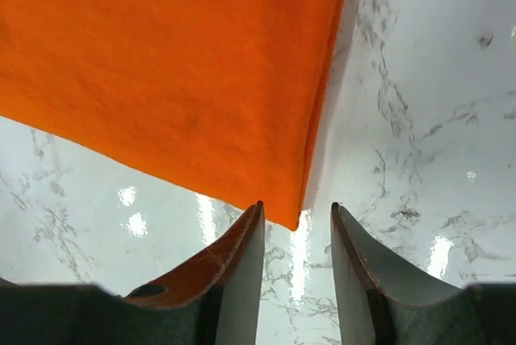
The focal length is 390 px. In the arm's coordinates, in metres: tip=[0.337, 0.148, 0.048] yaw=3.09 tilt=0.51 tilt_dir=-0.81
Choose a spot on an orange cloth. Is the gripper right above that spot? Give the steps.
Orange cloth: at (165, 44)
Where the gripper would land: (328, 166)
Offset right in the image ≈ -0.069 m
Offset up in the image ≈ 0.054 m
Image right, in the arm's axes = (cos(yaw), sin(yaw)) = (cos(3.09), sin(3.09)) = (-0.999, 0.052)
Image up, in the arm's axes = (-sin(yaw), cos(yaw)) = (-0.052, -0.999)
Move = offset right × image right + offset up × image up = -0.069 × (-0.999, 0.052) + 0.054 × (-0.052, -0.999) = (0.066, -0.058) m
New position = tip + move = (0.337, 0.148) + (0.066, -0.058) = (0.403, 0.090) m
Length of the move = √(0.066² + (-0.058)²) = 0.088 m
Lined up (within 0.02 m)? 0.088 ≥ 0.02, so no
